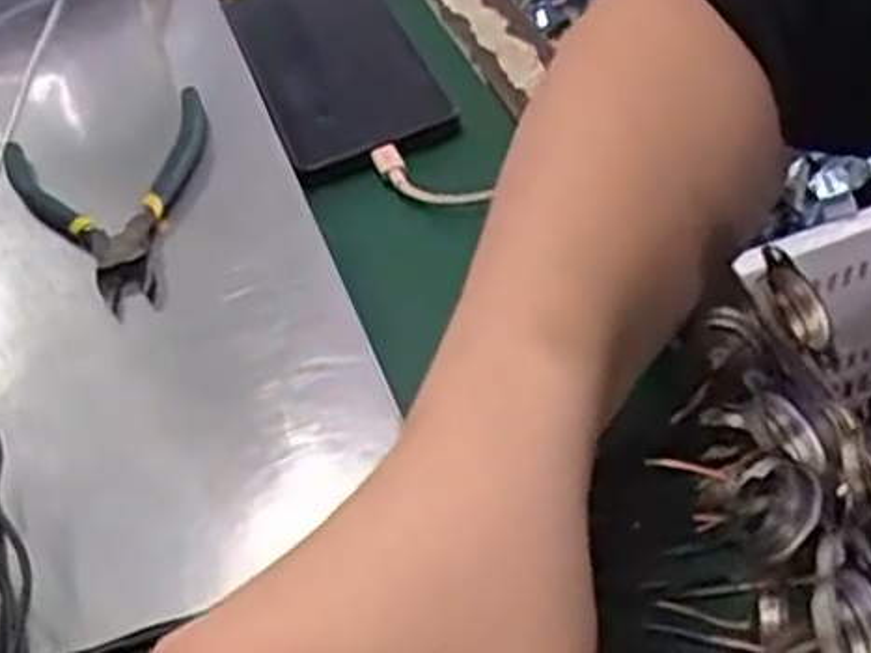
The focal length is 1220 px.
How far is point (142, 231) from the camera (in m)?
0.49
